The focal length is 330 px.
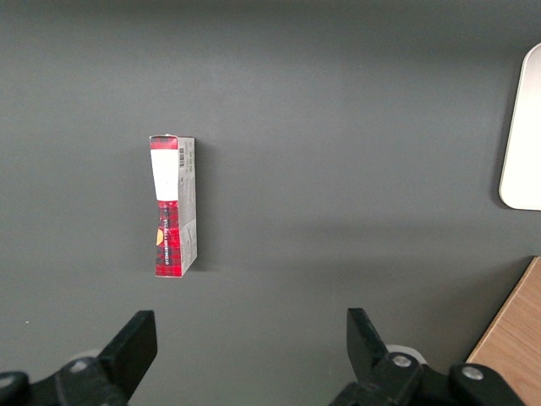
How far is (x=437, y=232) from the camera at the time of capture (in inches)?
21.91

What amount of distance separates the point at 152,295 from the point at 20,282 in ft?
0.768

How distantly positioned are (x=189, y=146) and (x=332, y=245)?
0.286m

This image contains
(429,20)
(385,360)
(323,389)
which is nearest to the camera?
(385,360)

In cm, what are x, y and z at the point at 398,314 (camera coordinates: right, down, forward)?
(22.7, 19.3, 59.0)

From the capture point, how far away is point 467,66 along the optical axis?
1.640ft

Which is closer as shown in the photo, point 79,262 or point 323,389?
point 79,262

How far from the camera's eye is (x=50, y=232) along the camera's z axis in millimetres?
558

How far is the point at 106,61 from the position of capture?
1.647ft

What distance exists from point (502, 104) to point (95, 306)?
76.4 centimetres

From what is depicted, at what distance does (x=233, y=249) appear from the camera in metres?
0.566

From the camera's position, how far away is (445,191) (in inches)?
21.34

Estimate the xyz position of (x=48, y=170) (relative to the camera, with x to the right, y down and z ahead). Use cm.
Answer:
(-36.9, -6.1, 53.6)

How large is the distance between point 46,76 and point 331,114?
45.0cm

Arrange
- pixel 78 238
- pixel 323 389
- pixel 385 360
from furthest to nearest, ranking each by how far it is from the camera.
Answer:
pixel 323 389, pixel 78 238, pixel 385 360

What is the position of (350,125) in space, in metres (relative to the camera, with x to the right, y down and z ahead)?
(0.123, -0.130, 0.521)

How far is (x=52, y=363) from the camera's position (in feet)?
2.114

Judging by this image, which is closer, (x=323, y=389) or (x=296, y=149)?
(x=296, y=149)

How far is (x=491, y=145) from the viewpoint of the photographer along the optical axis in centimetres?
52.5

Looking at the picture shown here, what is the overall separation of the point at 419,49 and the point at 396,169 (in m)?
0.184

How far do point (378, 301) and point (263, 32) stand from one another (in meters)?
0.487

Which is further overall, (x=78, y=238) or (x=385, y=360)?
(x=78, y=238)

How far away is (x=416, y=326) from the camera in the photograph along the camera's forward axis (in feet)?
1.952
